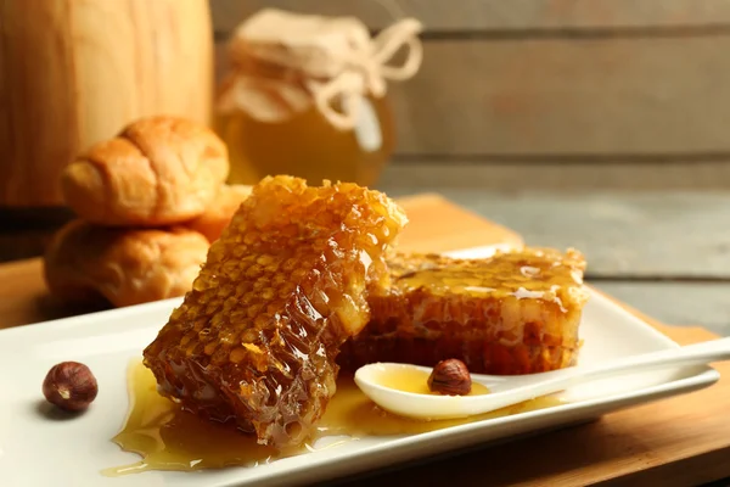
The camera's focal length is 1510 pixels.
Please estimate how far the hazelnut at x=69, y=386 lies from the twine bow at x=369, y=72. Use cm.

About 26.7 centimetres apart.

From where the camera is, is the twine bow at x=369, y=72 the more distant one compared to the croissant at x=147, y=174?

yes

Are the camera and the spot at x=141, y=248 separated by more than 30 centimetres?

yes

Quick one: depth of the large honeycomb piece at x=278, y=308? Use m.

It's about 0.458 metres away.

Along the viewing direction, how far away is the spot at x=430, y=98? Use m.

I'd say 0.815 metres.

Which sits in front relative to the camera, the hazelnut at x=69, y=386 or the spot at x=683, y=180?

That's the hazelnut at x=69, y=386.

